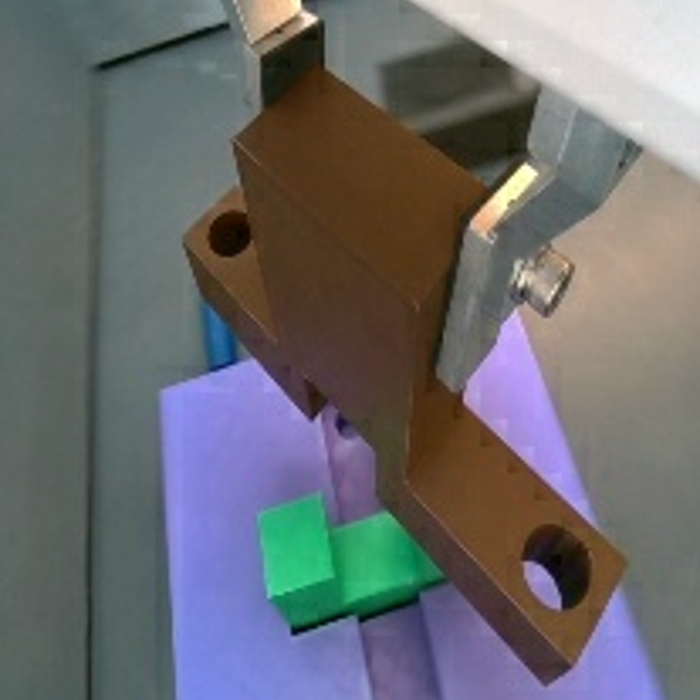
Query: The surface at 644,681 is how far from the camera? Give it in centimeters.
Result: about 25.0 centimeters
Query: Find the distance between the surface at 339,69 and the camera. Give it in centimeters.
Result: about 52.6 centimeters
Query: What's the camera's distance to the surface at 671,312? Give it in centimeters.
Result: about 38.6 centimeters
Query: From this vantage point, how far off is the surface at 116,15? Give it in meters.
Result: about 0.552 meters
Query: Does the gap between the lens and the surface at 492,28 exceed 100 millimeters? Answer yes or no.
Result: no
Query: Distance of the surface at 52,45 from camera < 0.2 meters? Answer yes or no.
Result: no
